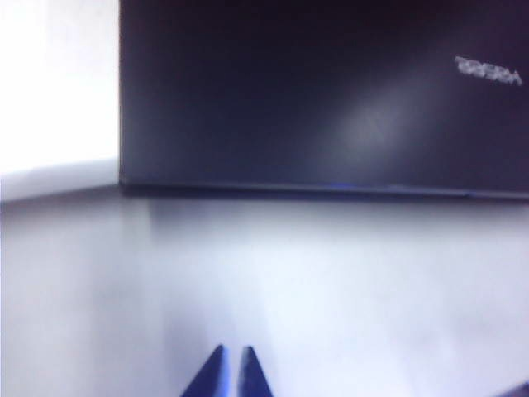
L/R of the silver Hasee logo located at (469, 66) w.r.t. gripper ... Right.
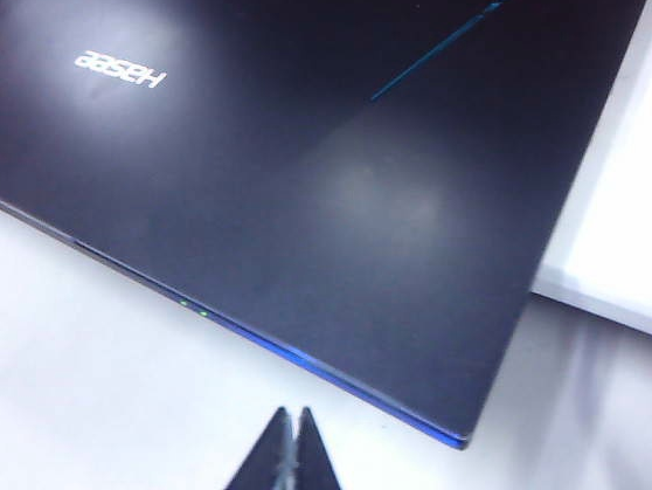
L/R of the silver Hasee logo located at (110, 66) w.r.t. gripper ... Left.
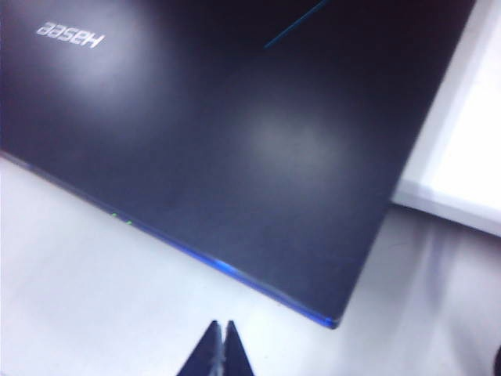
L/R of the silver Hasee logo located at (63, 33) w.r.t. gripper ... Left.
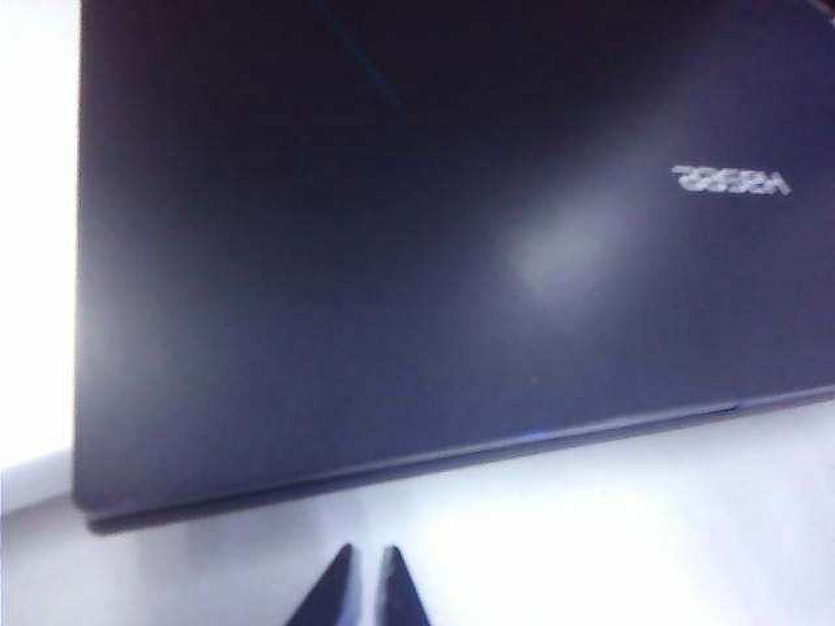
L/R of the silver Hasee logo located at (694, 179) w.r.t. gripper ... Right.
